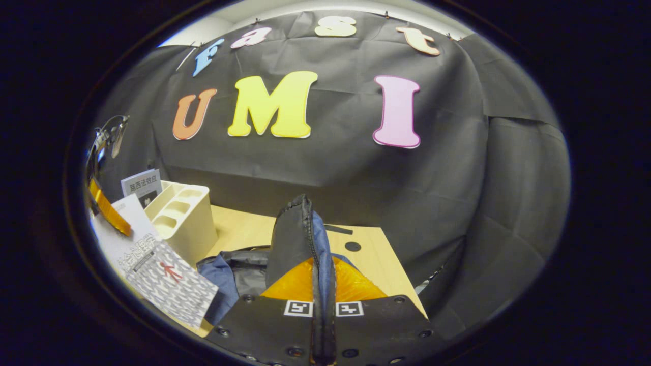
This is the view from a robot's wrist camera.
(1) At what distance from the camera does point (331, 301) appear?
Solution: That's 7.4 cm.
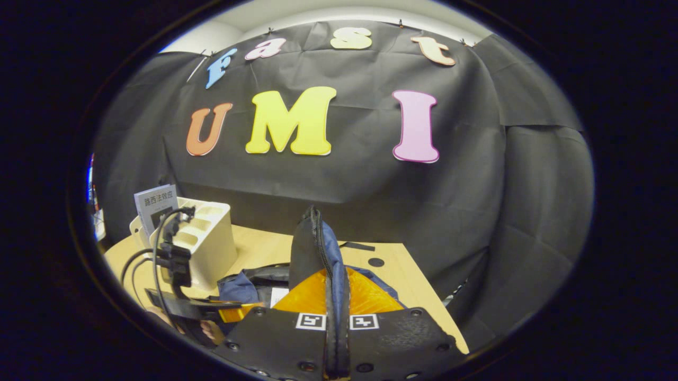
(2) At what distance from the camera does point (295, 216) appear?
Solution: That's 64.6 cm.
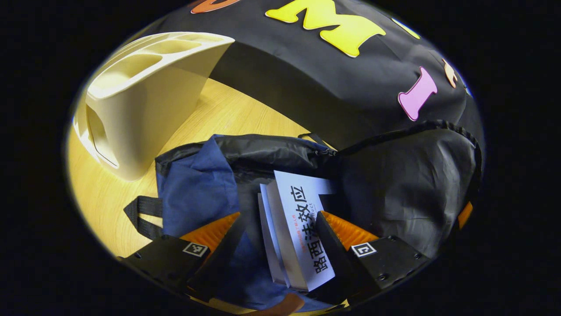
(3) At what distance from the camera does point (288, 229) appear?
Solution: That's 11.5 cm.
